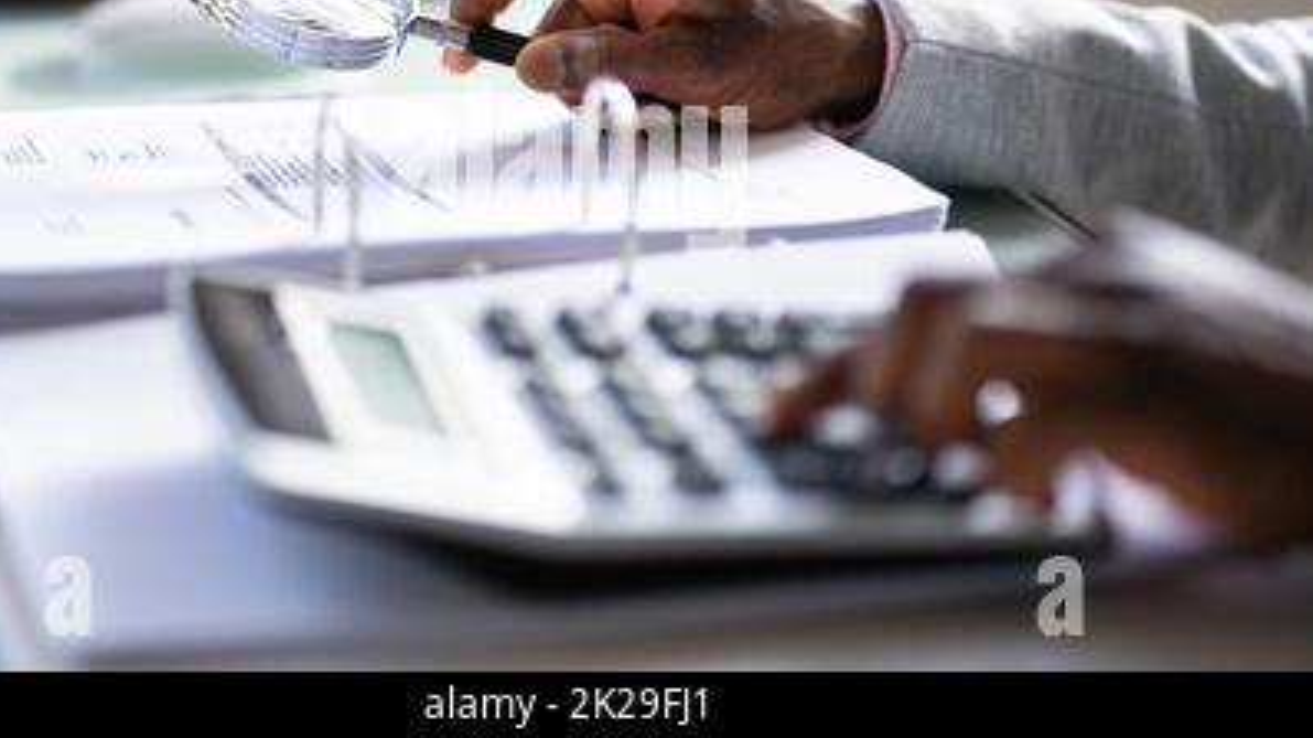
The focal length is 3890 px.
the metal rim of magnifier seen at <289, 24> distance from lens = 1.203 m
